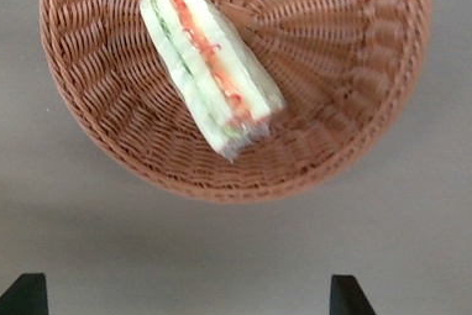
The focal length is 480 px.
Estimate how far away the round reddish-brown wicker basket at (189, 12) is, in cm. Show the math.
Real size ≈ 28.8 cm
Edges: (40, 12), (428, 12)
Apparent size = 428 - 40 = 388 px
Depth = focal length × real size / apparent size = 480 × 28.8 / 388 = 35.6 cm
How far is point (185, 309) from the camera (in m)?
0.532
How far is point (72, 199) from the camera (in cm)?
48.7
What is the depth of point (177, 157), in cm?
42.5
